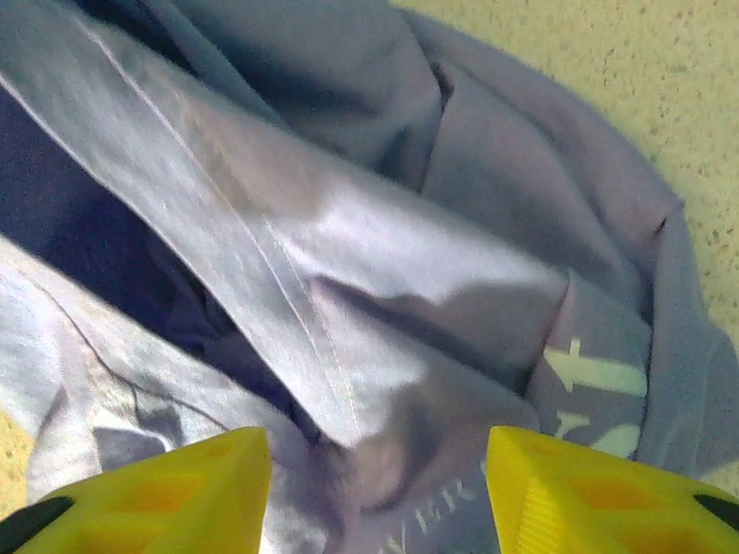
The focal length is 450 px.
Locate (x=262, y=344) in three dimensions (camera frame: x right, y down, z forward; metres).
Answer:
(-0.033, 0.019, 0.136)

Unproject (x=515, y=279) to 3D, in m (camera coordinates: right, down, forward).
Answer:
(0.045, -0.001, 0.142)

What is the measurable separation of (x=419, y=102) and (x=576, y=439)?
158 mm

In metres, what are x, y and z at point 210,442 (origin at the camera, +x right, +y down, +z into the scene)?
(-0.030, 0.030, 0.083)

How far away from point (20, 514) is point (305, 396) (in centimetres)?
8.6

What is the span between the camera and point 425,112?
0.21 meters

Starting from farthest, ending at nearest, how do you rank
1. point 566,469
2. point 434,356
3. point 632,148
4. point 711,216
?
1. point 711,216
2. point 632,148
3. point 434,356
4. point 566,469

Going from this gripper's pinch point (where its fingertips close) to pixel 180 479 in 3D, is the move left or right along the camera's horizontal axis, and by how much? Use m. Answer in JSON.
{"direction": "left", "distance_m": 0.032}

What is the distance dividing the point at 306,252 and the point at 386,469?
0.07 metres

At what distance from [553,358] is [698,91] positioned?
0.691ft

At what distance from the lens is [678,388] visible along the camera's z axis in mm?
152

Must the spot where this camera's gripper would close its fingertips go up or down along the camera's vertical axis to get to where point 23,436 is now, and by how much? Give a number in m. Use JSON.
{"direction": "down", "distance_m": 0.057}

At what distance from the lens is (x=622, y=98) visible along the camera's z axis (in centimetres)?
25.9

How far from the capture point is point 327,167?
0.406ft

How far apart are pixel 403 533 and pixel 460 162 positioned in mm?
154

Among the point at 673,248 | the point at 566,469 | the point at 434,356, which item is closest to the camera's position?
the point at 566,469

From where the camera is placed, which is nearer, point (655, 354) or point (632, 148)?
point (655, 354)

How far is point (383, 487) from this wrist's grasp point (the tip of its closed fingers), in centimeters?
5.8

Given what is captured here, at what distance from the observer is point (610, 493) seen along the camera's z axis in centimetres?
7.1

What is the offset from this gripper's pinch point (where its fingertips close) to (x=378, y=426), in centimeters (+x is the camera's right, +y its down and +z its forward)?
(0.1, 1.1, 4.9)

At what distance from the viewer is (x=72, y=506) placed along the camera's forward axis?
6.2cm

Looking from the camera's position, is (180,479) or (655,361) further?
(655,361)

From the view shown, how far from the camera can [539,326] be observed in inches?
5.86

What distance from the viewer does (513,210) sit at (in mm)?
203

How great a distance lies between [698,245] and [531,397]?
150 mm

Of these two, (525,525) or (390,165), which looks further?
(390,165)

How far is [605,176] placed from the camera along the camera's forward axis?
0.21 meters
